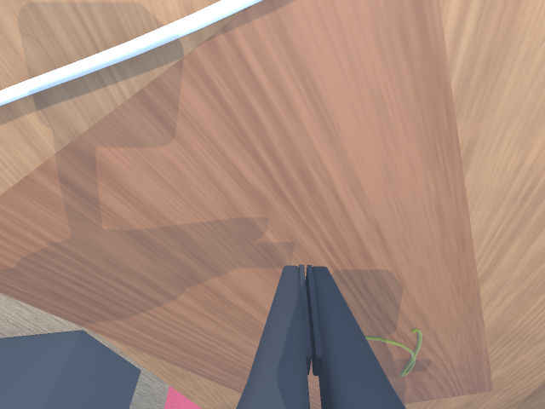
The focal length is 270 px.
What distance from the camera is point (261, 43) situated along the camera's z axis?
0.09 meters

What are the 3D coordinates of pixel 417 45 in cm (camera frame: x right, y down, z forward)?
(5.0, -5.5, 9.3)

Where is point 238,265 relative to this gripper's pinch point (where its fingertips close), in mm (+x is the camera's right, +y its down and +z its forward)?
(-35, 13, 72)

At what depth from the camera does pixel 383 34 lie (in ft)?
0.30

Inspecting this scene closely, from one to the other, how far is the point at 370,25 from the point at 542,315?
11.37 inches

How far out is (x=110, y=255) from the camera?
0.17 metres

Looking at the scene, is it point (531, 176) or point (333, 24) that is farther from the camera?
point (531, 176)

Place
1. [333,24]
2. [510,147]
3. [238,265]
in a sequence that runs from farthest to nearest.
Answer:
[238,265], [510,147], [333,24]

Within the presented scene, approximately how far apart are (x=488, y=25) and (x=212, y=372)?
0.36 metres

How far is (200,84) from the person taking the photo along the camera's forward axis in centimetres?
10.0

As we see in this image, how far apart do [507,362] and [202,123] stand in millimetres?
413

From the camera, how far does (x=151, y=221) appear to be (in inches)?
5.80

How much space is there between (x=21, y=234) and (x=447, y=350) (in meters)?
0.37

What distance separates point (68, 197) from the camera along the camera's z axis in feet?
0.44

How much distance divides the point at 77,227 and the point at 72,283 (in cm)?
6.2

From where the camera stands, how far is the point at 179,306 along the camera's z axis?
0.21 metres

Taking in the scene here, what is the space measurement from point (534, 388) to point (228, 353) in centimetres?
43.4

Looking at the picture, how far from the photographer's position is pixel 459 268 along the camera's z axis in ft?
0.59

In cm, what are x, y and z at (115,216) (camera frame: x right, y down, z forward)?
(-8.5, 0.7, 14.4)

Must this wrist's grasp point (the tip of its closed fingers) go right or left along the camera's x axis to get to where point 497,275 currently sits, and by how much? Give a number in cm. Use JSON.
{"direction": "right", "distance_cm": 14.7}

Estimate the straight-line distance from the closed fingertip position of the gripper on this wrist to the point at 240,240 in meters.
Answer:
0.07

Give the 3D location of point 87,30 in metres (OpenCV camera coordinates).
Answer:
(-0.062, -0.058, 0.090)

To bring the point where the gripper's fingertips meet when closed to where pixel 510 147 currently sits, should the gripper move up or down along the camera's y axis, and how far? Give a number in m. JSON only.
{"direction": "up", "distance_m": 0.052}

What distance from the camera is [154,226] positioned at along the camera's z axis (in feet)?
0.49

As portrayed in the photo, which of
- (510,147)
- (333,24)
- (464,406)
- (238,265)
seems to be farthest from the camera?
(464,406)

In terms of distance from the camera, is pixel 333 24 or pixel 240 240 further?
pixel 240 240

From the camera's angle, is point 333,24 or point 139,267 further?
point 139,267
